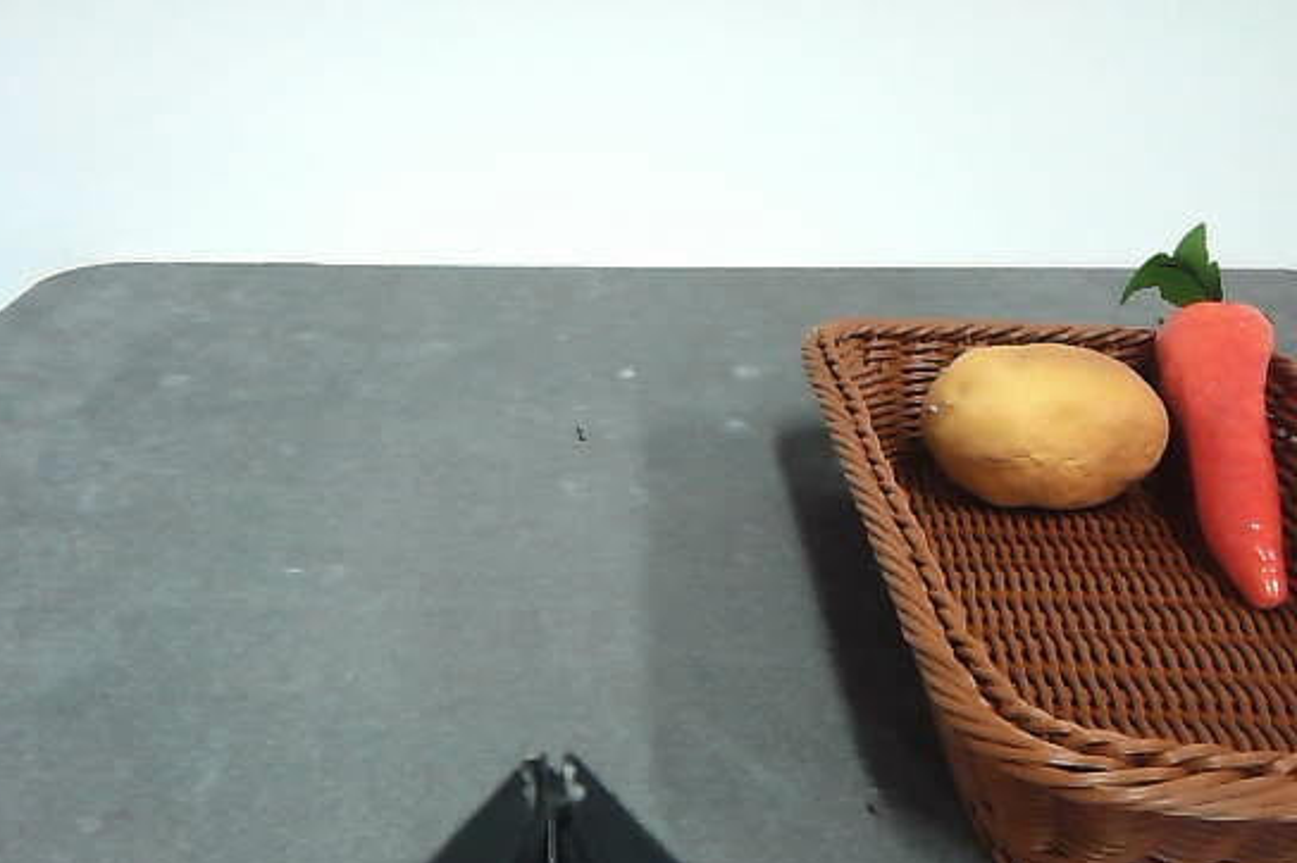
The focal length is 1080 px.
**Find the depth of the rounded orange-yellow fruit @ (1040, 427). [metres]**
0.384

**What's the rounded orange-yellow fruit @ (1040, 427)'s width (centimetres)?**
6.1

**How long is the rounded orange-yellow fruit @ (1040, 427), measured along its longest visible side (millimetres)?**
87

